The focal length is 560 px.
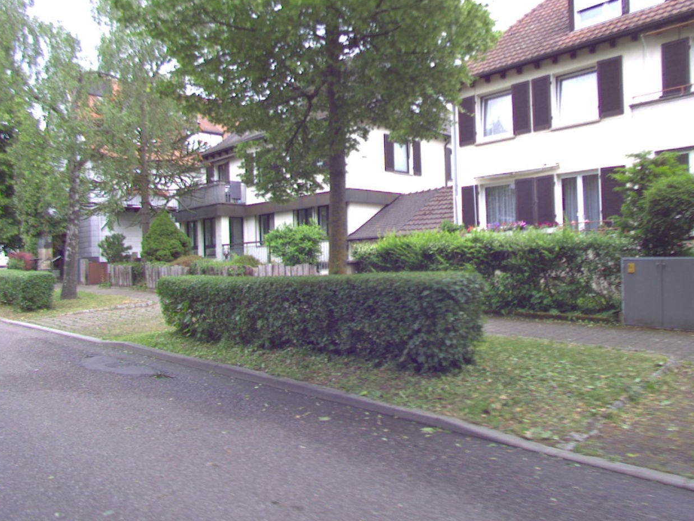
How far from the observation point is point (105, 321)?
13.8 m

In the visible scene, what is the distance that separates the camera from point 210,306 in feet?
30.8

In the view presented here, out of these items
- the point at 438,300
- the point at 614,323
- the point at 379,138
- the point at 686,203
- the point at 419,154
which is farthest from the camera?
the point at 419,154

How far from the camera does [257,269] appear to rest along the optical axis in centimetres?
1930

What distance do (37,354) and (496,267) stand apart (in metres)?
8.30

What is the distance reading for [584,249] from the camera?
9.56m

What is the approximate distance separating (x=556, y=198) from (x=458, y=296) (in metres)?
11.0

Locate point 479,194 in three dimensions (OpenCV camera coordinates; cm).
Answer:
(418, -203, 1717)

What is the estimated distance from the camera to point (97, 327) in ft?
41.9

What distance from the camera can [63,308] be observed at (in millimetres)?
16420

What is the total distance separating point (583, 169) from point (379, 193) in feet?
30.6

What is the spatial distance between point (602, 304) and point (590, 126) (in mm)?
5416

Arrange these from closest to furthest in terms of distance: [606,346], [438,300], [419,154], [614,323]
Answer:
[438,300], [606,346], [614,323], [419,154]

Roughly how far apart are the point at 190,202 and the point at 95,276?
259 inches

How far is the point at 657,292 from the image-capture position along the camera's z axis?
8.48 m

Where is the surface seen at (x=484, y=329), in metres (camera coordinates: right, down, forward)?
(1.51, 0.73, 5.98)

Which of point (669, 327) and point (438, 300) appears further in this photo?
point (669, 327)

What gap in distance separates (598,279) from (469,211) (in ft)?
27.1

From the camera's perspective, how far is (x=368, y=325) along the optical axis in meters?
7.18

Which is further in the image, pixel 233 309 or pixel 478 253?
pixel 478 253

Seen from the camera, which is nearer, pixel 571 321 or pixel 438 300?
pixel 438 300

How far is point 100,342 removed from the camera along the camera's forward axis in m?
10.2

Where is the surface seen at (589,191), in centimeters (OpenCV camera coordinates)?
(679, -187, 1504)
